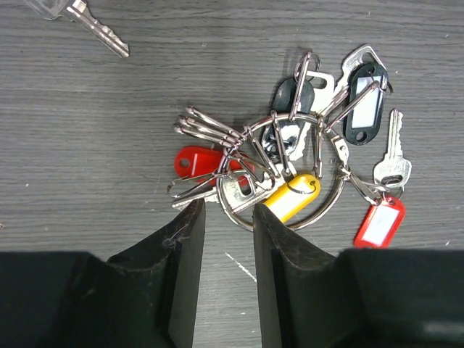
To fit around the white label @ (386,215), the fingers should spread 1.5cm.
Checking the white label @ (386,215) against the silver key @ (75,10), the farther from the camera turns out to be the white label.
